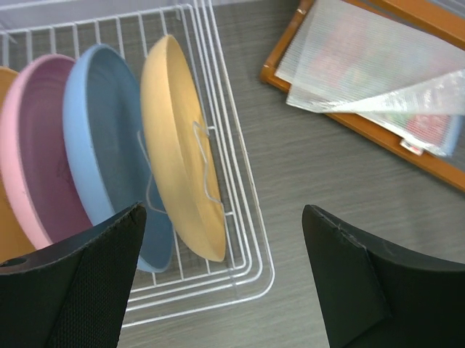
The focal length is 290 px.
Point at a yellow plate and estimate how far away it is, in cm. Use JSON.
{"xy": [171, 110], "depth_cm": 16.8}
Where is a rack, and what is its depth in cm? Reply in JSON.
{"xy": [196, 284], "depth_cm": 33.6}
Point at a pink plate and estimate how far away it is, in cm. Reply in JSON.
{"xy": [44, 199], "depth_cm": 18.3}
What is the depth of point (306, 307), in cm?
33.7
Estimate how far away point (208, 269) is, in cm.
34.0
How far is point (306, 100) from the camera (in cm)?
35.7
